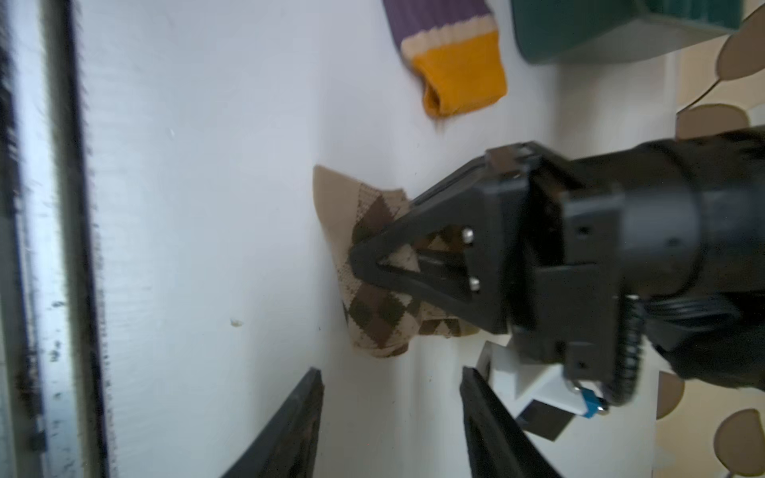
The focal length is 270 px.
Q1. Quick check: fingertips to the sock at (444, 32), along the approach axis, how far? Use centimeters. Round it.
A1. I'd say 15 centimeters.

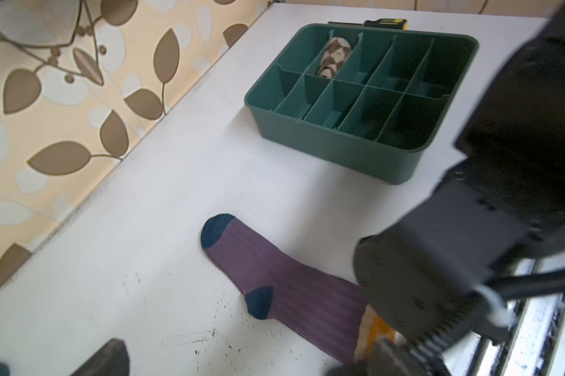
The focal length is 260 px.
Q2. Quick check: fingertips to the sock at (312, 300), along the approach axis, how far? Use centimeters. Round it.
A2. I'd say 20 centimeters.

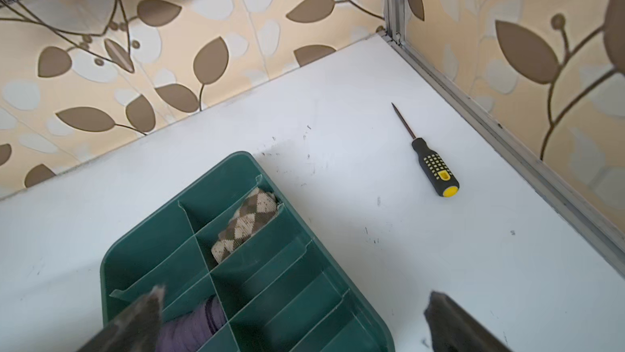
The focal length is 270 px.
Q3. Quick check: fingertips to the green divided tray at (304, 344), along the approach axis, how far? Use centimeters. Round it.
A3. I'd say 9 centimeters.

